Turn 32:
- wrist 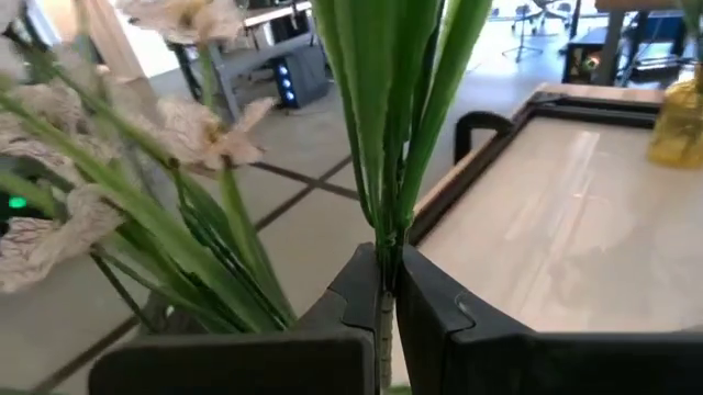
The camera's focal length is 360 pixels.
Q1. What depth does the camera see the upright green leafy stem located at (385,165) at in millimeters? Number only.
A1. 87

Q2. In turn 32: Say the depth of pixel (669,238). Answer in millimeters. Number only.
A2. 373

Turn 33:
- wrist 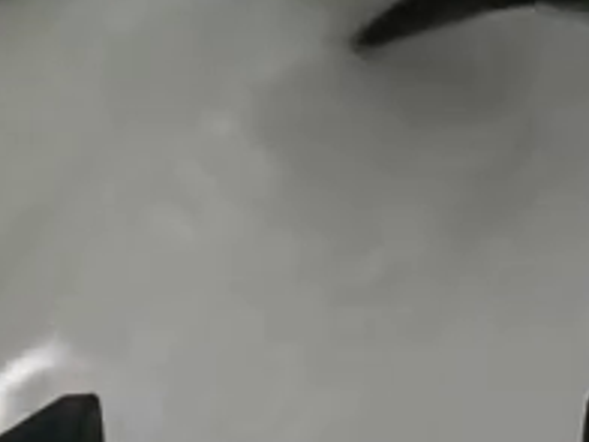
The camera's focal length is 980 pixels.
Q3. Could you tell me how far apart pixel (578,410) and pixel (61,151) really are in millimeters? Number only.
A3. 188

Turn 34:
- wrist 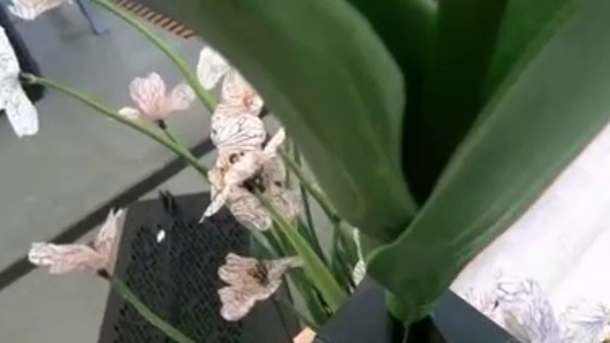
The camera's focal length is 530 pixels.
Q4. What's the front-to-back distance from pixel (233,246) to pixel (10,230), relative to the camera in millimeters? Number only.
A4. 946

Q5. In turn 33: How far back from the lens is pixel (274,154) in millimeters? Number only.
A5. 328

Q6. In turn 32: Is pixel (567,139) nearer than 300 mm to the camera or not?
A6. No

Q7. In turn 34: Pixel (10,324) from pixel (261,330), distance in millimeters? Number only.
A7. 1121

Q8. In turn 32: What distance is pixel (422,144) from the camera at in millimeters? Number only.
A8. 84

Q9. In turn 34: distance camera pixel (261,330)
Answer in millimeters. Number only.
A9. 747

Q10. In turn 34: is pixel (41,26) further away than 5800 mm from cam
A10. No

